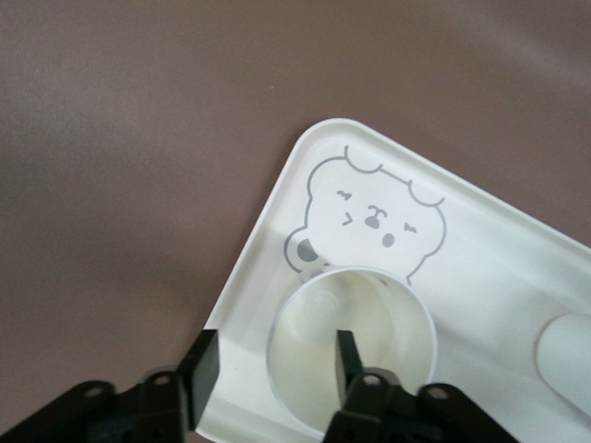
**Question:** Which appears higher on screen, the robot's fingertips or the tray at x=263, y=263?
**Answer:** The tray at x=263, y=263 is higher in the picture.

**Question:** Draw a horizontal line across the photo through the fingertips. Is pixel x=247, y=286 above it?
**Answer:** Yes.

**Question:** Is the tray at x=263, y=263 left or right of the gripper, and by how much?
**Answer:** The lateral move that lines the hand up with the tray at x=263, y=263 is 1.2 cm to the left.

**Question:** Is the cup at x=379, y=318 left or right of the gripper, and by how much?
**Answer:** The lateral move that lines the hand up with the cup at x=379, y=318 is 6.2 cm to the right.

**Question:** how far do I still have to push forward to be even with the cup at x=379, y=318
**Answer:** Counting only the direction the gripper points, the cup at x=379, y=318 is ahead of the jaw tips by 6.4 cm.

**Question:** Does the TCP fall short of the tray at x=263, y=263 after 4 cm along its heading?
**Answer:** Yes.

